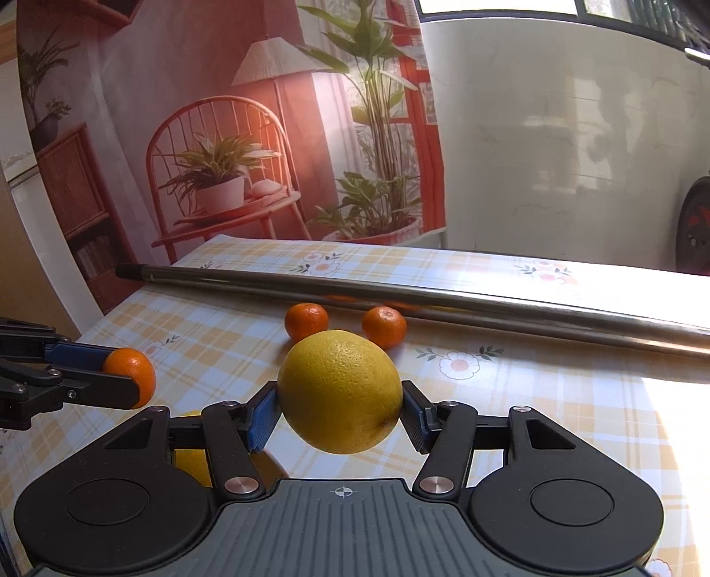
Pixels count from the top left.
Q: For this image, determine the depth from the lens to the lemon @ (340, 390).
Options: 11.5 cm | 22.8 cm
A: 11.5 cm
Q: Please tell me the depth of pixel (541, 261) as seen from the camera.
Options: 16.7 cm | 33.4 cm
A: 33.4 cm
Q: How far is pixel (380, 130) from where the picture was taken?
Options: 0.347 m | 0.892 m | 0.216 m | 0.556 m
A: 0.892 m
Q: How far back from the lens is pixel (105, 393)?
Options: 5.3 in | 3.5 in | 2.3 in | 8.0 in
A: 5.3 in
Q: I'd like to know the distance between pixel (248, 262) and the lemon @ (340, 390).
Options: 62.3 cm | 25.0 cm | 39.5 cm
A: 39.5 cm
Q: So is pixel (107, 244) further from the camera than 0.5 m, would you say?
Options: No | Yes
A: Yes
